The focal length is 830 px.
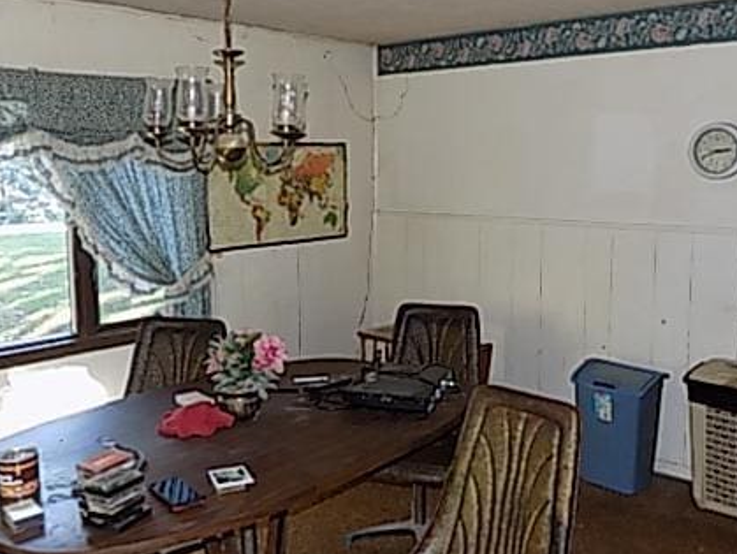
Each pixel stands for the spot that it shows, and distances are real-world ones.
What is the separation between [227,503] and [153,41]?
262 cm

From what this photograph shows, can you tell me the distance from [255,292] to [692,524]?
97.8 inches

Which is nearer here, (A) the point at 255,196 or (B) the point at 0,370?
(B) the point at 0,370

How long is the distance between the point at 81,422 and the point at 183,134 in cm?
106

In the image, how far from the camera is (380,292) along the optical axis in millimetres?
5414

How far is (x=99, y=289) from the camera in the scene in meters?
4.01

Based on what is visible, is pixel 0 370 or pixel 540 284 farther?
pixel 540 284

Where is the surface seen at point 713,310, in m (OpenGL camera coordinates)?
(1.66, -0.16, -3.99)

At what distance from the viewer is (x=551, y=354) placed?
461cm

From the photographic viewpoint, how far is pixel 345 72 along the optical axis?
16.6 ft

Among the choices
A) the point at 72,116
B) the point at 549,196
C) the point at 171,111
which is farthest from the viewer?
the point at 549,196

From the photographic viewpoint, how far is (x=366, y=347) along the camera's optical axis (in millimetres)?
5139

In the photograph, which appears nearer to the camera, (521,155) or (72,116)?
(72,116)

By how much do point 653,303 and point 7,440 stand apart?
3029 mm

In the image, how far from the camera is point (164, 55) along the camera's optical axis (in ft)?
13.3

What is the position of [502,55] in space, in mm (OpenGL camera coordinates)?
(756, 1254, -4639)

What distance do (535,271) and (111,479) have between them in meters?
3.02

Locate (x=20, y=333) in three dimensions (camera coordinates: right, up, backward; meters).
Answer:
(-1.56, -0.25, -3.75)

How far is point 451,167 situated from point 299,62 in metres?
1.09

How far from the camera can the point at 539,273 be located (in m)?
4.60

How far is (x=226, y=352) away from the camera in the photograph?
276 centimetres

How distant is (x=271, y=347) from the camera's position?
2766mm

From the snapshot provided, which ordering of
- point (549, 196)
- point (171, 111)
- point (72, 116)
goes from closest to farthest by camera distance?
point (171, 111) < point (72, 116) < point (549, 196)
